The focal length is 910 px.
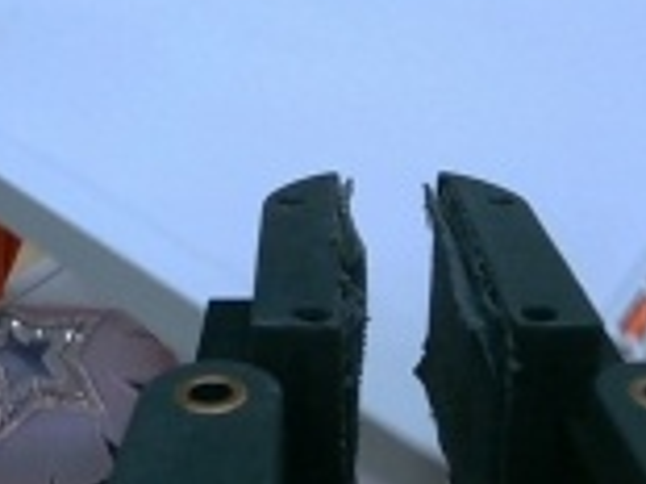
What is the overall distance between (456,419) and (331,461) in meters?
0.017

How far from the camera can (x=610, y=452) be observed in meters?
0.067

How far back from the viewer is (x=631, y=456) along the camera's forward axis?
63 mm

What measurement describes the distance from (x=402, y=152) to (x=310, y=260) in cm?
10.9

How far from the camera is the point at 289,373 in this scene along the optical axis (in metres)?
0.076

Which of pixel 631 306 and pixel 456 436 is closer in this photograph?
pixel 456 436

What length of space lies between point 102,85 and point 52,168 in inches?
1.42

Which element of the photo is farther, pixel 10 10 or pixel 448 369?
pixel 10 10

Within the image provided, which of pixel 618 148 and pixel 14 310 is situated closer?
pixel 618 148

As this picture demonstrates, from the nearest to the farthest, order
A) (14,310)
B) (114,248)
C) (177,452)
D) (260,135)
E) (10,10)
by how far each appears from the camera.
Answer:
(177,452) < (114,248) < (260,135) < (10,10) < (14,310)

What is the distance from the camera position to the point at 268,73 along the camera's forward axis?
214mm

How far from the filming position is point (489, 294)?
0.083 metres

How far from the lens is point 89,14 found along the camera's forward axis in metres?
0.229

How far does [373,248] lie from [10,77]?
0.097 m

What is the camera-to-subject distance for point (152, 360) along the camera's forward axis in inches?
12.33

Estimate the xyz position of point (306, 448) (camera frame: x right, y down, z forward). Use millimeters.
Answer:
(-1, 17, 77)

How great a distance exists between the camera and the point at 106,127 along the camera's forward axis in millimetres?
192

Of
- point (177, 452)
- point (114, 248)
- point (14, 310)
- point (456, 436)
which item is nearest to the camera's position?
point (177, 452)

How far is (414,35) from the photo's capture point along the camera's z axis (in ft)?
0.765

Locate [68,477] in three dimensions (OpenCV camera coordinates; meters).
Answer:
(-0.078, 0.072, 0.280)

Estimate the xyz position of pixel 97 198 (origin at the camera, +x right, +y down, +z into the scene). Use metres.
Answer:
(-0.042, -0.008, 0.169)

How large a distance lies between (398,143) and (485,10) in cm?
7.4
